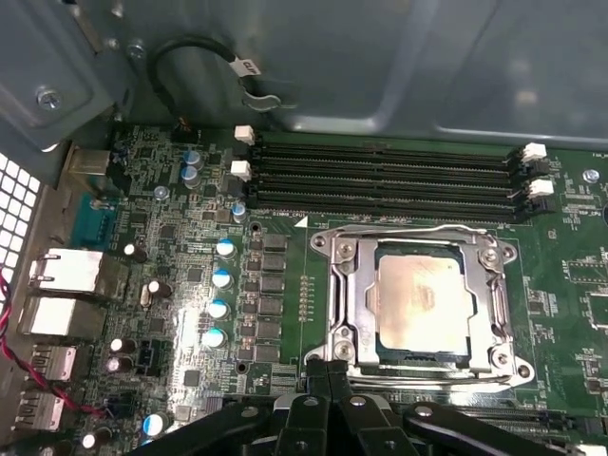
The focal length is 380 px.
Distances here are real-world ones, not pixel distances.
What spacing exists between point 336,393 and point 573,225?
0.518 ft

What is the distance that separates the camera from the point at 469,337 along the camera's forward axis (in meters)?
0.167

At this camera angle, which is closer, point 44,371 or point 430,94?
point 44,371

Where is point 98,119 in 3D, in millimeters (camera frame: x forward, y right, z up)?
(187, -102, 57)

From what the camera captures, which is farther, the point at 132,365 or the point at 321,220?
the point at 321,220

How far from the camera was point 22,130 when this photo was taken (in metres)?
0.136

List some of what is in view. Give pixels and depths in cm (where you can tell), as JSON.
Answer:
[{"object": "cpu cover", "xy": [352, 286], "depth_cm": 17.4}, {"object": "wire locking lever", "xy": [409, 229]}]

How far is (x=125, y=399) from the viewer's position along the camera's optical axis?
0.511ft

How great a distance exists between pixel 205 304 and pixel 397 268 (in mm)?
91

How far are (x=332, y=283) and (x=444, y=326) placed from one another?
53 millimetres

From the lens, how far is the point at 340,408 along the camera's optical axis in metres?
0.111

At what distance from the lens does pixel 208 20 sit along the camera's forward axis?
0.147 metres

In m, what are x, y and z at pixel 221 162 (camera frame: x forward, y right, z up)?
(0.200, -0.042, 0.037)

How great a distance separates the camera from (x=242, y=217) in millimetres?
185

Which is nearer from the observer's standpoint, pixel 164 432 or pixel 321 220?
pixel 164 432

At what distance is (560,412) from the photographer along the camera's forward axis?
0.157m

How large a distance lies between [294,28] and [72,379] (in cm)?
16.7

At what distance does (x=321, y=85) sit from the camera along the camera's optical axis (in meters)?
0.179
